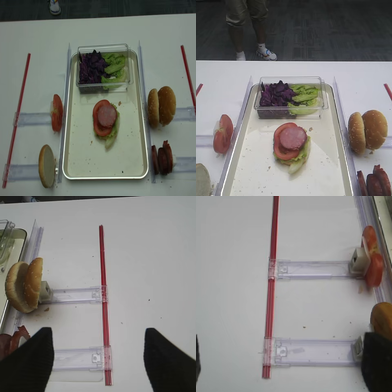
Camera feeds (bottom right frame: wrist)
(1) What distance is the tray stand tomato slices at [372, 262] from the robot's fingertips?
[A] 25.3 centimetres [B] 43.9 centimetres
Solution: [A] 25.3 centimetres
